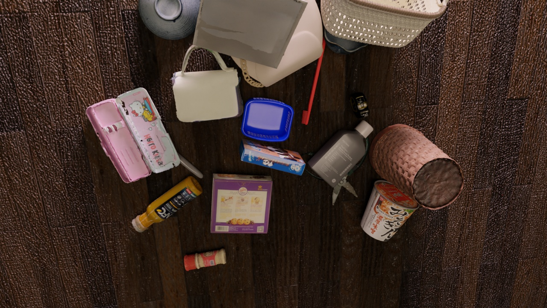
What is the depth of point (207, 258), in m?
1.01
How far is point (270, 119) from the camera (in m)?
0.90
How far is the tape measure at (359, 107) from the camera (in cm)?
94.5
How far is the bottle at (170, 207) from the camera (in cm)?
96.7
